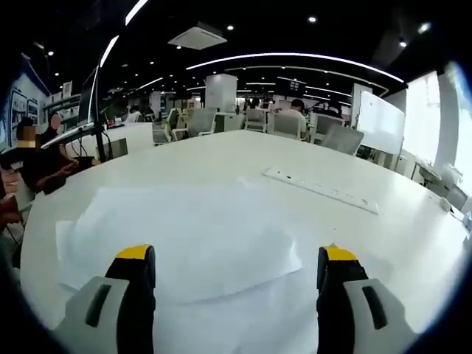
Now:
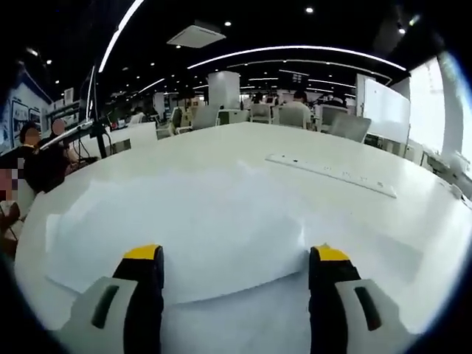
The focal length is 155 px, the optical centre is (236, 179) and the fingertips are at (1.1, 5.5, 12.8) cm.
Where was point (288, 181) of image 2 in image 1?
[283, 197]
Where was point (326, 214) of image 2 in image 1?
[313, 229]
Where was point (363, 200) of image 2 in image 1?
[348, 216]
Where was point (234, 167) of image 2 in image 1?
[230, 181]
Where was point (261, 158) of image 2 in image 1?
[257, 172]
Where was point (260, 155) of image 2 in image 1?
[256, 168]
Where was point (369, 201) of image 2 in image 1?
[353, 218]
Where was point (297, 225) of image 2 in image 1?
[288, 239]
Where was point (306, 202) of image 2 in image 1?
[297, 218]
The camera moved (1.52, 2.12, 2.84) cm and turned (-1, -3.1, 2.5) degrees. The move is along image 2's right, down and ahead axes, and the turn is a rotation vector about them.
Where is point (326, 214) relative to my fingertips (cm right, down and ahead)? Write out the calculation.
Match in image 1: (313, 229)
Lens distortion: too large to triangulate
Estimated depth ≈ 15.8 cm
Right of the camera ≈ 10.6 cm
Down from the camera ≈ 4.2 cm
Offset = (right, down, depth) - fingertips = (10.6, 4.2, 15.8) - (1.1, 5.5, 12.8) = (9.5, -1.3, 3.0) cm
If I closed now, would that point be between the fingertips? no
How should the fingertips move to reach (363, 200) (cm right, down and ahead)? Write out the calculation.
Match in image 1: (348, 216)
Lens distortion: too large to triangulate
Estimated depth ≈ 17.5 cm
Right of the camera ≈ 19.4 cm
Down from the camera ≈ 3.2 cm
Offset = (right, down, depth) - fingertips = (19.4, 3.2, 17.5) - (1.1, 5.5, 12.8) = (18.3, -2.3, 4.7) cm
If I closed now, would that point be between the fingertips? no
